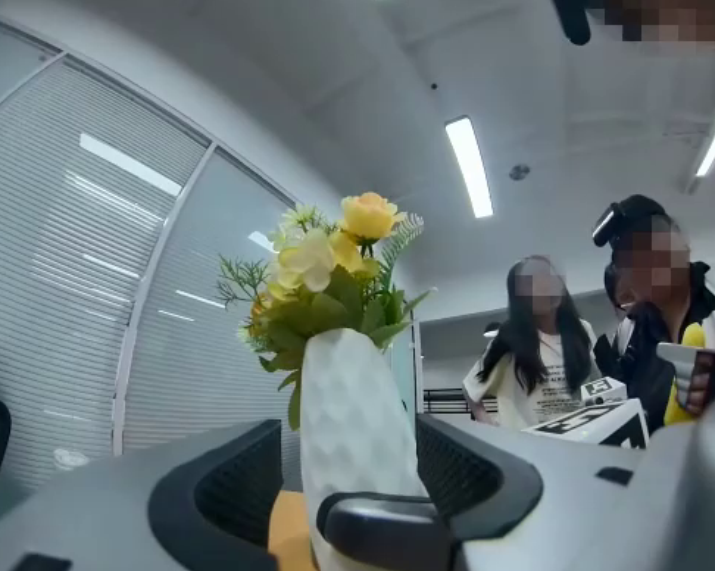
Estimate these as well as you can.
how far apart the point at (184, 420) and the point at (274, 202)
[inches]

52.2 inches

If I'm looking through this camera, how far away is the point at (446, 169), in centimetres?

256.9 centimetres

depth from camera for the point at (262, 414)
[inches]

37.4 inches

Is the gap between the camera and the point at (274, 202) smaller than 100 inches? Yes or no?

yes

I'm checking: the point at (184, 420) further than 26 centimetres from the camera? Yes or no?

yes

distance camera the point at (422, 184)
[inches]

109.8 inches

